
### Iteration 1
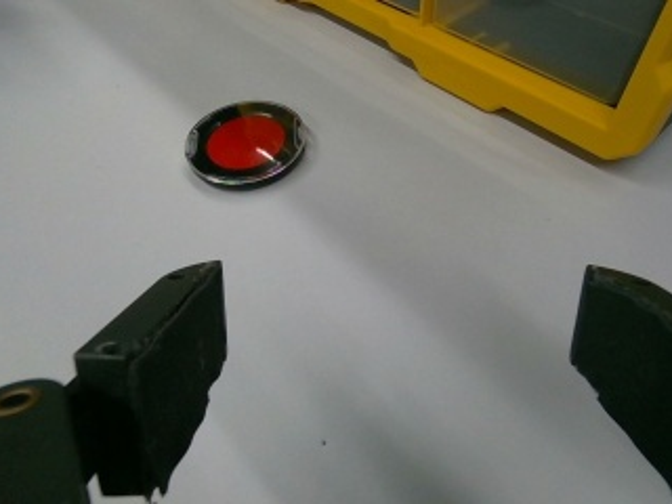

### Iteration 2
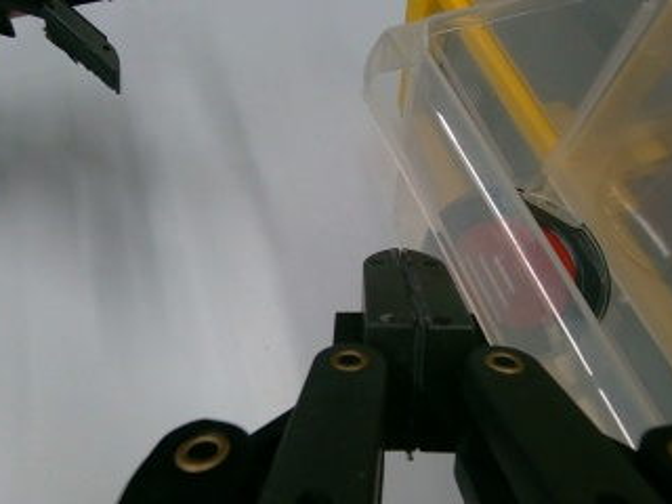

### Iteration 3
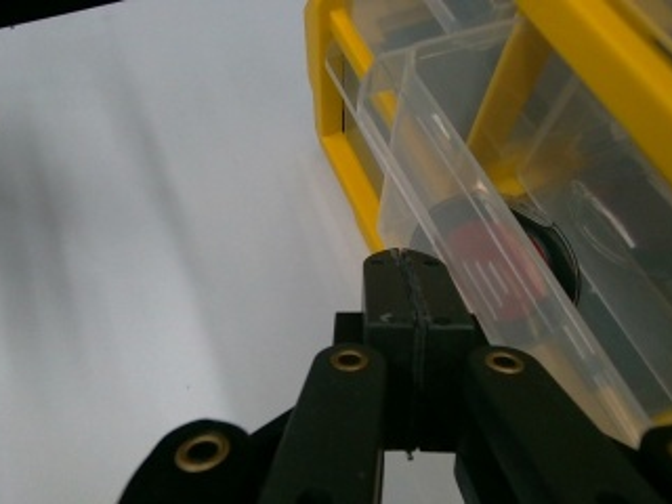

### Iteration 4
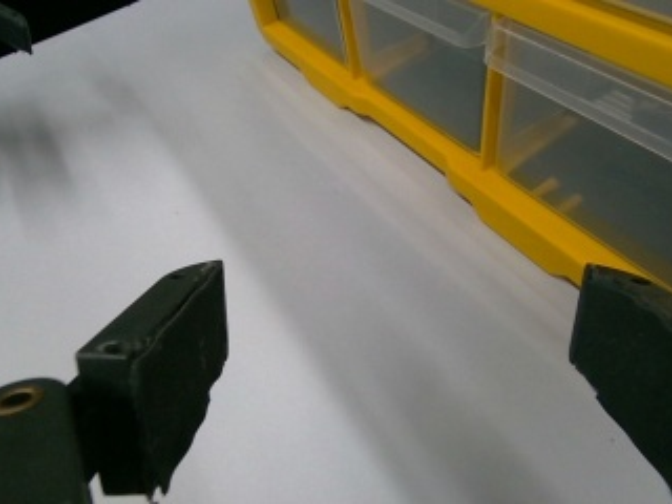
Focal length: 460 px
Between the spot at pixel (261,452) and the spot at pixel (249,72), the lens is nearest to the spot at pixel (261,452).
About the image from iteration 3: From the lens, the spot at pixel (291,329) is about 29 centimeters away.
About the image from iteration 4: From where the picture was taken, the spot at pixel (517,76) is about 17 centimeters away.
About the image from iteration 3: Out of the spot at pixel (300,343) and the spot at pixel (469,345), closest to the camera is the spot at pixel (469,345).
